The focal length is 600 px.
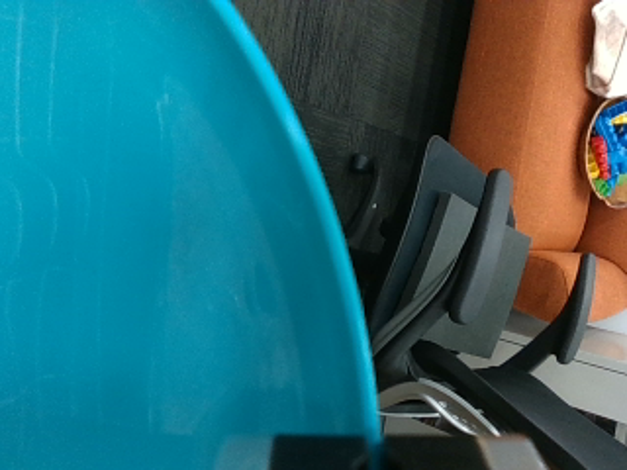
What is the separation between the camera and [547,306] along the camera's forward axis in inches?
61.88

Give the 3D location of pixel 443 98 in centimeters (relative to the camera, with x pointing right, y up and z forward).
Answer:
(39.5, 44.4, 197.5)

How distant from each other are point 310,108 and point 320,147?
10.8cm

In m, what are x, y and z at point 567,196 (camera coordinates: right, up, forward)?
(0.719, 0.110, 1.779)

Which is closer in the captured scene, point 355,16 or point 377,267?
point 377,267

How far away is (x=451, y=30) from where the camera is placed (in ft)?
6.396

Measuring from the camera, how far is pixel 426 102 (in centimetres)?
190.7

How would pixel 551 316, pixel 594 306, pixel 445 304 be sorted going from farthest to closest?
pixel 594 306 > pixel 551 316 > pixel 445 304

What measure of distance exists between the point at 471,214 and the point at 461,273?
1.078 feet

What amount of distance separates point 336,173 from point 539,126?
1.820ft

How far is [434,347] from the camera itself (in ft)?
3.428

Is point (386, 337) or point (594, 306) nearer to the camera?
point (386, 337)

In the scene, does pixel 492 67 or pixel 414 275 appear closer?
pixel 414 275

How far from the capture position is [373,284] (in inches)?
46.30

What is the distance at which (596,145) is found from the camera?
5.815 feet

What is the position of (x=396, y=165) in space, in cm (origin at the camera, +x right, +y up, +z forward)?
(22.4, 21.1, 184.0)

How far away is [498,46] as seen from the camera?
1656 millimetres

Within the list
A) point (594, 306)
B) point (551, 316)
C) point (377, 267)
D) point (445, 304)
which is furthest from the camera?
point (594, 306)

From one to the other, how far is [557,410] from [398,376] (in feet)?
1.225

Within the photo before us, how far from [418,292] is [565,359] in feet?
1.456

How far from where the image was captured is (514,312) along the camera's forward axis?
178.1 centimetres

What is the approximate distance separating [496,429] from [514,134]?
0.875 meters

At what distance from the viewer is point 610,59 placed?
1641mm
